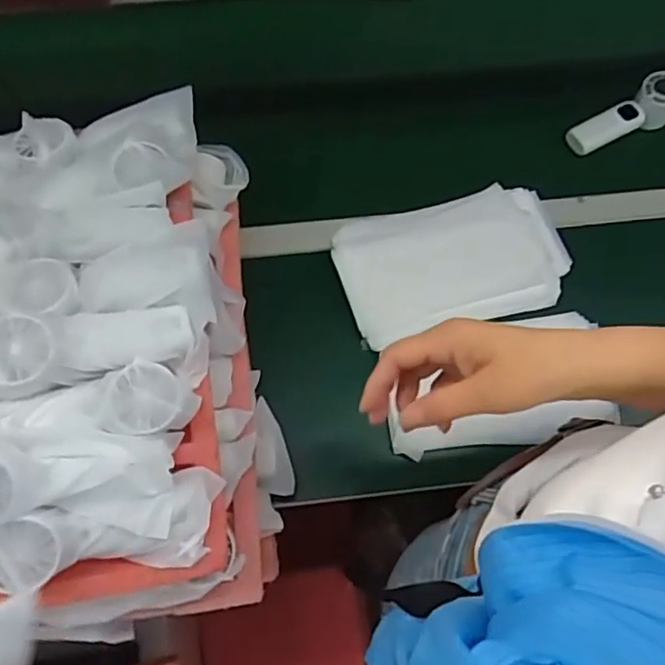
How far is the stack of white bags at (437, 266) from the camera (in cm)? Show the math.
Opposite edges: (343, 290), (559, 235)
Real size: about 26.6 cm
Size in the image = sqrt((559 - 343)^2 + (290 - 235)^2) = 223 px
Focal length: about 600 px
Distance = focal length * real size / size in the image = 600 * 26.6 / 223 = 71.6 cm
